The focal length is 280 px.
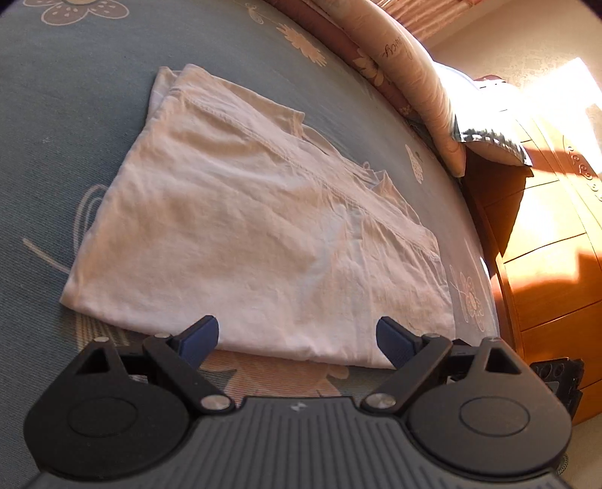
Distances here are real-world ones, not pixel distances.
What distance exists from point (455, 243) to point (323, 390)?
58.3 cm

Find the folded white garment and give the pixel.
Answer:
(256, 225)

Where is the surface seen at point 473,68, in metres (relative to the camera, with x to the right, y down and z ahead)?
(1.223, -1.301, 1.343)

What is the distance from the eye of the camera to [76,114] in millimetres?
138

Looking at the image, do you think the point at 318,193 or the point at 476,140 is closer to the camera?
the point at 318,193

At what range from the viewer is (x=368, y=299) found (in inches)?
10.69

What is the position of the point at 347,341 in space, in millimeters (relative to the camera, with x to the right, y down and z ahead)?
(43, 75, 233)

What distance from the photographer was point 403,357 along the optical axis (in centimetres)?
12.0

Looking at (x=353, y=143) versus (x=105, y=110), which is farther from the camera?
(x=353, y=143)

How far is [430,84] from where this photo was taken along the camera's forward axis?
696mm

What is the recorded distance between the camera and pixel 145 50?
20.1cm

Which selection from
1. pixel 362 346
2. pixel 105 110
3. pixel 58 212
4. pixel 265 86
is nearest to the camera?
pixel 58 212

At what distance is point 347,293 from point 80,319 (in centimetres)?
21.4

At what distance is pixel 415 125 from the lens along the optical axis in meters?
0.87

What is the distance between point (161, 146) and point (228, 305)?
12.1cm

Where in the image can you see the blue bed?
[56,131]

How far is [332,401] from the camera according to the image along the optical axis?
6.0cm

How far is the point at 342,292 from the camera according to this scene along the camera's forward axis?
25.2 cm

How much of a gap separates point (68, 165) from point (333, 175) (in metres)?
0.27
